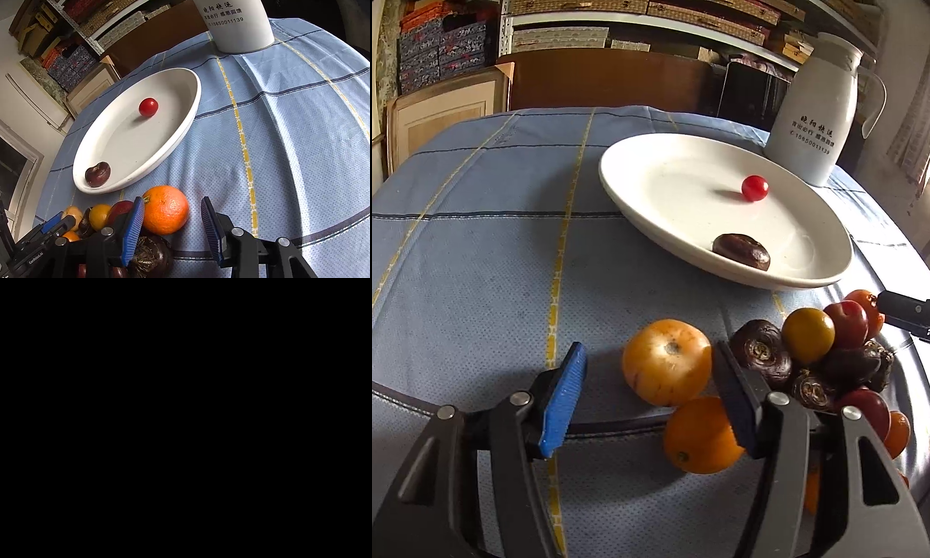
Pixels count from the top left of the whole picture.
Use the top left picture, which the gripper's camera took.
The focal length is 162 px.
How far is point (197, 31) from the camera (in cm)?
78.8
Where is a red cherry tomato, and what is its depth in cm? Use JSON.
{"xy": [148, 106], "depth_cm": 24.5}
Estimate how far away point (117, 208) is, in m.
0.145
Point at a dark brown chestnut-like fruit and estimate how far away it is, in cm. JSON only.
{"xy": [97, 173], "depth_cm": 20.4}
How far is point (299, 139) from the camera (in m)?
0.118
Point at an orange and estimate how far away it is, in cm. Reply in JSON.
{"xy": [166, 213], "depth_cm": 12.2}
